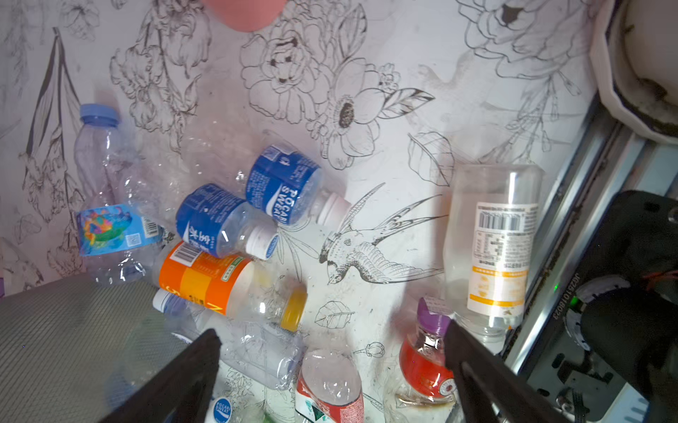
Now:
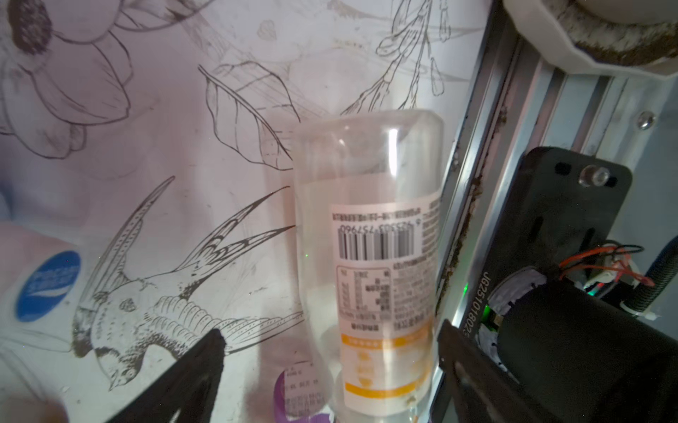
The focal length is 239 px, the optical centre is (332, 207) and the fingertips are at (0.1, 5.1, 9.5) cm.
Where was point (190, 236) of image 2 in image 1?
[385, 213]
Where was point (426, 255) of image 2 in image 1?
[526, 233]
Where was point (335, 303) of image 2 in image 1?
[471, 250]
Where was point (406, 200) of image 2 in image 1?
[518, 204]
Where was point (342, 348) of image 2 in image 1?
[471, 274]
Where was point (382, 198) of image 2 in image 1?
[505, 202]
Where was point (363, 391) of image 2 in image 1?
[480, 299]
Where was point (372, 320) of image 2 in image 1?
[491, 259]
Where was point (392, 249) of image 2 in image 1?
[507, 225]
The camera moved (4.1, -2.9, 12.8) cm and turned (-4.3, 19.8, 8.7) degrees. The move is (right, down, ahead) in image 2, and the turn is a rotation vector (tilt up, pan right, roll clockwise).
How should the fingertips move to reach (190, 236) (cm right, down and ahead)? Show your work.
In image 1: (385, 213)
Lens distortion: small
With the camera's turn undone = (385, 213) rotated by (4.3, -19.8, -8.7) degrees = (301, 193)
Parallax in x = 301 - 190 = 111 px
Pixels from centre = 301 - 332 = -31 px
Depth = (focal length * move right - pixels from centre * move ahead) / parallax = (239 * 4.1 - (-31) * 12.8) / 111 = (979.9 - (-396.8)) / 111 = 1376.7 / 111 = 12.4 cm
Right of the camera = (x - centre x) * depth / focal length = (190 - 332) * 12.4 / 239 = -7.4 cm
Down from the camera = (y - centre y) * depth / focal length = (236 - 207) * 12.4 / 239 = 1.5 cm
From the fingertips = (right, down, depth) - fingertips = (-7.4, 1.5, 12.4) - (0.1, 5.1, 9.5) = (-7.5, -3.6, 2.9) cm
Between the fingers? no
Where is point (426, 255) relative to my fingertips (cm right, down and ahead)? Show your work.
In image 1: (526, 233)
Lens distortion: small
With the camera's turn undone = (526, 233) rotated by (4.3, -19.8, -8.7) degrees = (416, 193)
Parallax in y = 193 - 255 = -62 px
Pixels from centre = 193 - 207 = -14 px
Depth = (focal length * move down - pixels from centre * move ahead) / parallax = (239 * (-2.9) - (-14) * 12.8) / (-62) = (-693.1 - (-179.2)) / (-62) = -513.9 / (-62) = 8.3 cm
Right of the camera = (x - centre x) * depth / focal length = (426 - 332) * 8.3 / 239 = 3.3 cm
Down from the camera = (y - centre y) * depth / focal length = (255 - 207) * 8.3 / 239 = 1.7 cm
From the fingertips = (right, down, depth) - fingertips = (3.3, 1.7, 8.3) - (0.1, 5.1, 9.5) = (3.2, -3.4, -1.2) cm
Between the fingers? no
